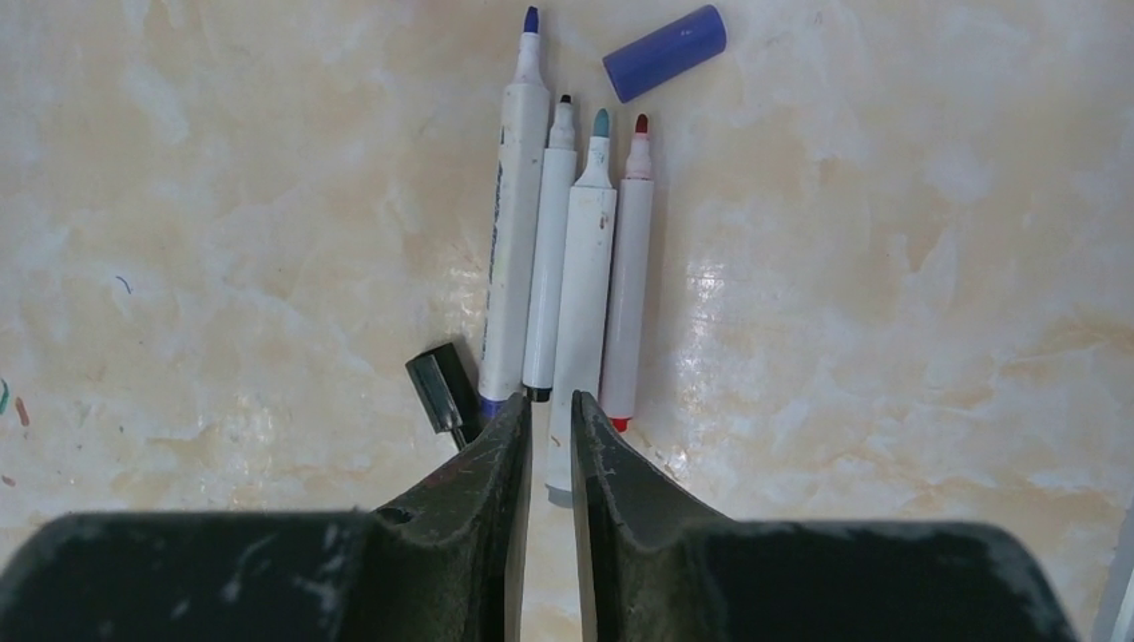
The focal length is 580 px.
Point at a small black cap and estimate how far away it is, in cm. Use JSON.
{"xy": [439, 388], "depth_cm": 16.9}
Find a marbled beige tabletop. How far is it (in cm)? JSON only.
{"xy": [871, 335], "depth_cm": 16.4}
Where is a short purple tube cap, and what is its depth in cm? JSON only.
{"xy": [663, 50], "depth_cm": 14.9}
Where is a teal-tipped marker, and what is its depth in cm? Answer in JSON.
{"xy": [582, 335], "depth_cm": 16.6}
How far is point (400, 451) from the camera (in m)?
0.18
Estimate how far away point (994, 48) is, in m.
0.15
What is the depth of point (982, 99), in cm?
15.0
